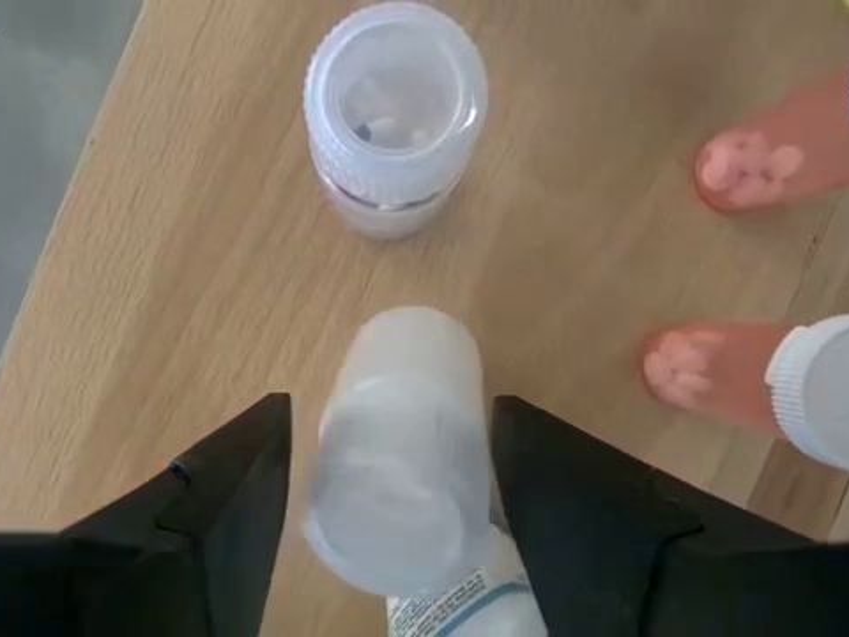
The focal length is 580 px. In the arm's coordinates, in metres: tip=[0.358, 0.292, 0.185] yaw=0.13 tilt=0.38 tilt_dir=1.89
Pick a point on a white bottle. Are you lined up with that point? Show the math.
White bottle: pixel (395, 529)
Going straight down, the gripper lands at: (403, 423)
Error right in the picture ≈ -0.002 m
Error up in the picture ≈ -0.016 m
Picture right, in the arm's axes = (cos(yaw), sin(yaw)) = (cos(0.13), sin(0.13)) = (0.992, 0.130)
Picture up, in the arm's axes = (-sin(yaw), cos(yaw)) = (-0.130, 0.992)
Move = error right · picture right + error up · picture up = -0.002 · (0.992, 0.130) + (-0.016) · (-0.130, 0.992) = (0.000, -0.016) m
Target = tip + move = (0.358, 0.292) + (0.000, -0.016) = (0.358, 0.276) m
Distance to move = √(0.000² + (-0.016)²) = 0.016 m
Lined up (within 0.02 m)? 0.016 < 0.02, so yes
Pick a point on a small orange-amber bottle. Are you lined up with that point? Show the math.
Small orange-amber bottle: pixel (828, 140)
Going straight down, the gripper lands at: (403, 423)
Error right in the picture ≈ 0.083 m
Error up in the picture ≈ 0.055 m
Picture right, in the arm's axes = (cos(yaw), sin(yaw)) = (cos(0.13), sin(0.13)) = (0.992, 0.130)
Picture up, in the arm's axes = (-sin(yaw), cos(yaw)) = (-0.130, 0.992)
Move = error right · picture right + error up · picture up = 0.083 · (0.992, 0.130) + 0.055 · (-0.130, 0.992) = (0.075, 0.065) m
Target = tip + move = (0.358, 0.292) + (0.075, 0.065) = (0.433, 0.357) m
Distance to move = √(0.075² + 0.065²) = 0.099 m
Lined up (within 0.02 m)? 0.099 ≥ 0.02, so no
